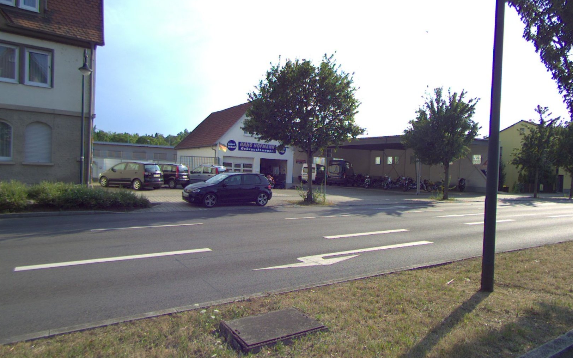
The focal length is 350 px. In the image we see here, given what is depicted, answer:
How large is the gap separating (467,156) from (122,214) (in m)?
37.2

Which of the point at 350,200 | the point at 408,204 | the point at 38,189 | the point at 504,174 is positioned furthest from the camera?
the point at 504,174

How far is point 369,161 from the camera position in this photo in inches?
2072

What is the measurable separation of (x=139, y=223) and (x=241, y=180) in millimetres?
6362

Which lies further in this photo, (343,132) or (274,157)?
(274,157)

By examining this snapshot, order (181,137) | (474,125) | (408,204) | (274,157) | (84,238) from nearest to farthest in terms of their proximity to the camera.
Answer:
(84,238) → (408,204) → (474,125) → (274,157) → (181,137)

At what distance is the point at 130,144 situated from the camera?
49157 millimetres

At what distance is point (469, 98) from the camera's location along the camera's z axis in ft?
74.9

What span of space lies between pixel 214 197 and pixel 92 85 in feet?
23.8

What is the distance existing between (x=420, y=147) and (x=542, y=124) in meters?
15.9

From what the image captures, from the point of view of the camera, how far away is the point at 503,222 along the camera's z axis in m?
11.9

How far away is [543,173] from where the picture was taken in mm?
44347

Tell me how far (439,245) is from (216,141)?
79.2 feet

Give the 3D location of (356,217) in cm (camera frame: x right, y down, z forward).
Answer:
(246, 130, 1229)

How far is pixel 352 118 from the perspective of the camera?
1957cm

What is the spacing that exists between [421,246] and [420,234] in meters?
1.71

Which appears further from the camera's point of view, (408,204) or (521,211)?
(408,204)

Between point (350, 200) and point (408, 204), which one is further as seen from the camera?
point (350, 200)

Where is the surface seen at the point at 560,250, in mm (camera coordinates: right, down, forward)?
(5161, 1304, 6767)

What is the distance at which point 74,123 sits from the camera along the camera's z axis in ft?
48.1

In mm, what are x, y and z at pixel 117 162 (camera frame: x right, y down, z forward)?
(-21437, -1987, 43123)

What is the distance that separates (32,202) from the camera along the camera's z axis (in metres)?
11.9

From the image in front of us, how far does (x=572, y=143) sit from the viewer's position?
115 ft
